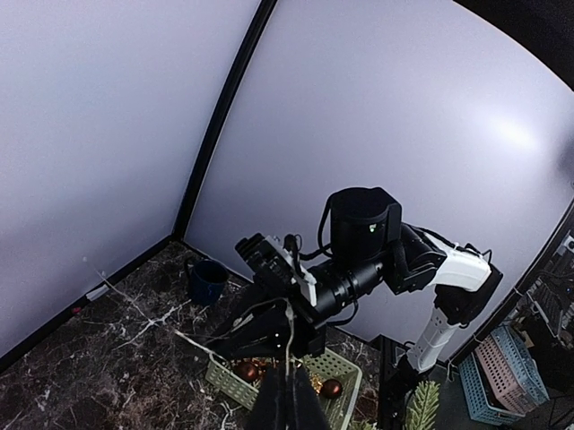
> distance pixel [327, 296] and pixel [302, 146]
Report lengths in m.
0.550m
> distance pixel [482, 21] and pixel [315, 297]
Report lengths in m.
0.781m
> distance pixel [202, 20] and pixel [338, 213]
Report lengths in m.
0.501m
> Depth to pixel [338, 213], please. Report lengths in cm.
28.5cm
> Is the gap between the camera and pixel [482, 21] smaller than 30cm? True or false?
false
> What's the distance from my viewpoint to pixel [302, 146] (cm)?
78.5cm
